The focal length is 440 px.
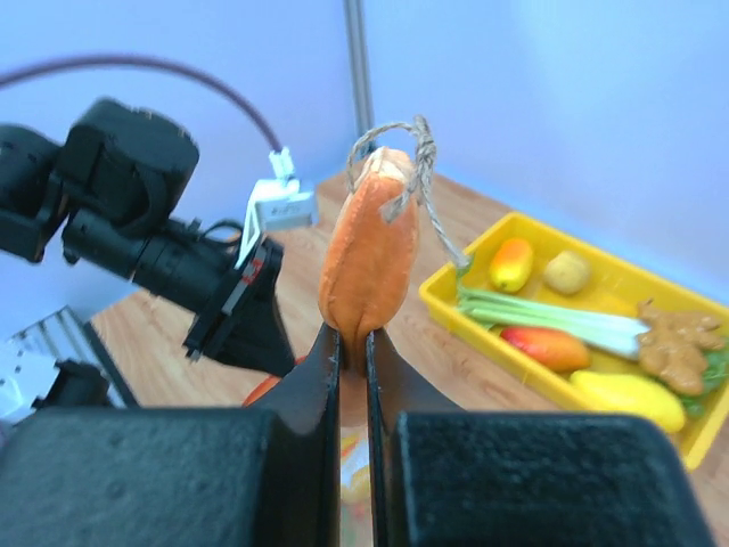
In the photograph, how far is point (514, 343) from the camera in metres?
0.579

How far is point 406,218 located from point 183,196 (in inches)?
31.95

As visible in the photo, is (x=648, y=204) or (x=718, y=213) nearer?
(x=718, y=213)

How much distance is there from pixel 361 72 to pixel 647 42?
0.560 meters

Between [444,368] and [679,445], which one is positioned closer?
[679,445]

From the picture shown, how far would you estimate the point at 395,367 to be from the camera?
0.327 feet

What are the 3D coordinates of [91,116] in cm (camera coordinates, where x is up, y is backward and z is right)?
(9.0, -25.2, -15.5)

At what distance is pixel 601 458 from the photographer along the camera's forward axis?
1.24 inches

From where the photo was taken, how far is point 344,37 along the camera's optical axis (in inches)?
35.69

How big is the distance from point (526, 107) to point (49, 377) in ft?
2.519

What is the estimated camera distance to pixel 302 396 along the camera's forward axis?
3.26 inches

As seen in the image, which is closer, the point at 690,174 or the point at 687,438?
the point at 687,438

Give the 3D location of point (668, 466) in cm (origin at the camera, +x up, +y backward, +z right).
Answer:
(-1.4, -3.1, 2.2)

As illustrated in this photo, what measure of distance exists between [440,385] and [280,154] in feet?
1.307

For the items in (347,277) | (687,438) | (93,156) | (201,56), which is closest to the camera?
(347,277)

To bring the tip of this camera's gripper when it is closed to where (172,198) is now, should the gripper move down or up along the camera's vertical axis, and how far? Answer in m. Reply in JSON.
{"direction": "up", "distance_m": 0.068}

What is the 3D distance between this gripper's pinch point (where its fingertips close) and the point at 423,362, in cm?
49.6

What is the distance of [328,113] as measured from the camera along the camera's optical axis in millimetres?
971

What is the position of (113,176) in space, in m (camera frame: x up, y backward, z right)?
(0.058, -0.268, -0.151)

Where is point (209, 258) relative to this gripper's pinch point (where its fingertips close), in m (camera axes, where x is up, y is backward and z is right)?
(0.030, -0.174, -0.109)

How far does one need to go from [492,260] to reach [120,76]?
2.108ft

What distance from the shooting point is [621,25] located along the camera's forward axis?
564mm

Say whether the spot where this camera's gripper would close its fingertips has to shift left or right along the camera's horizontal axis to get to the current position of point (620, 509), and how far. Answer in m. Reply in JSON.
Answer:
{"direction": "right", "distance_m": 0.019}

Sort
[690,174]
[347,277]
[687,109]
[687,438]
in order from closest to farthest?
[347,277] → [687,438] → [687,109] → [690,174]

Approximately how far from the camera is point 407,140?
98.5cm

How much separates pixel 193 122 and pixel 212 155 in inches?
2.85

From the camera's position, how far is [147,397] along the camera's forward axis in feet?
2.068
